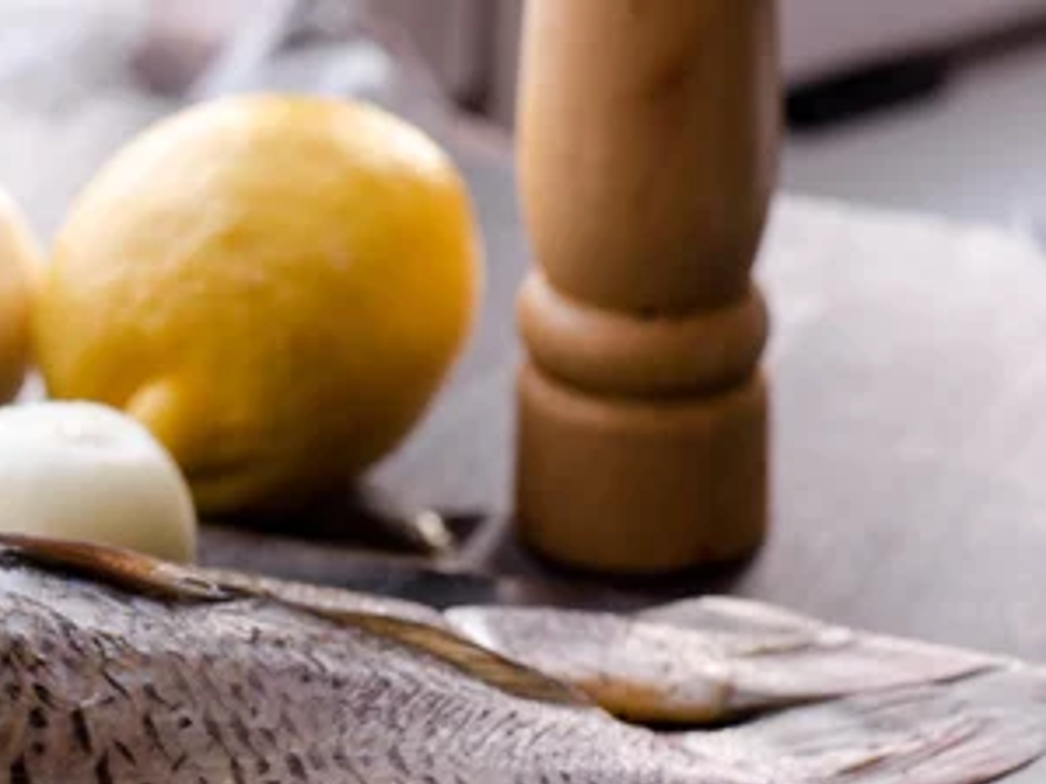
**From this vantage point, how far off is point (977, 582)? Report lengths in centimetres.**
~77.5 cm

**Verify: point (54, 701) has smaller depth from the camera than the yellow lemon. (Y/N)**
Y

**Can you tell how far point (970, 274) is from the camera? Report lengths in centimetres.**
~89.7 cm

